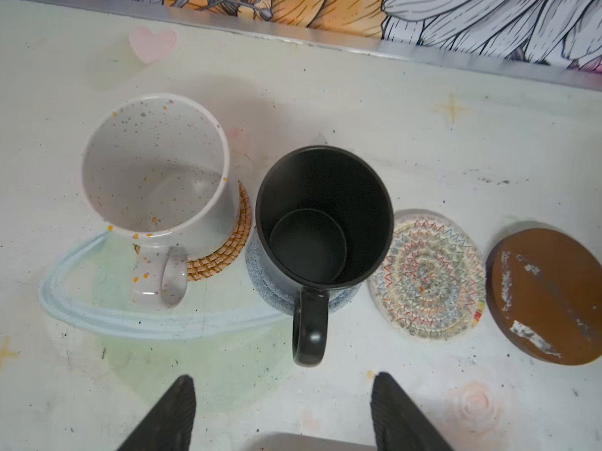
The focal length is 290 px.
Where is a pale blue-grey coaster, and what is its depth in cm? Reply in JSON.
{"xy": [262, 286], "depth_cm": 25.1}
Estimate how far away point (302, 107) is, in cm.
30.9
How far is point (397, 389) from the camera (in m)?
0.083
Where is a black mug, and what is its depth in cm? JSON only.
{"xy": [323, 218], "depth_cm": 26.9}
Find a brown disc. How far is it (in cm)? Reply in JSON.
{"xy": [551, 295], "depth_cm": 25.2}
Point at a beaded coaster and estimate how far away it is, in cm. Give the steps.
Pixel: (427, 275)
Edges: (409, 334), (455, 223)
Span in the image = √((455 - 409)² + (334 - 223)²) = 120 px
Actual span ≈ 10.5 cm
Depth = focal length · actual span / span in the image = 290 · 10.5 / 120 = 25.4 cm
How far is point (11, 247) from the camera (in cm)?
25.7
